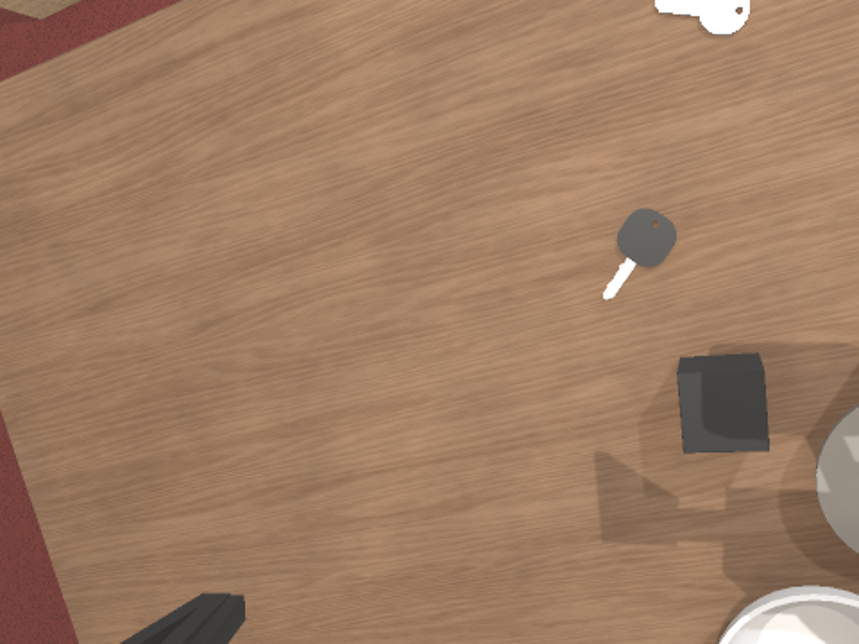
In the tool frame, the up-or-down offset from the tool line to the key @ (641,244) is 0.047 metres up.
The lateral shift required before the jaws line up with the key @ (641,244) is 0.042 metres right.
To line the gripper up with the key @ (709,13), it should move 0.071 metres right and 0.157 metres up.
